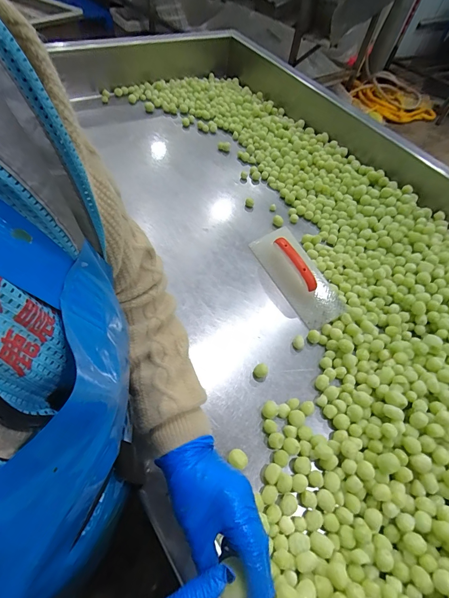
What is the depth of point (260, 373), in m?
0.61
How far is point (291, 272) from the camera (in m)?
0.71
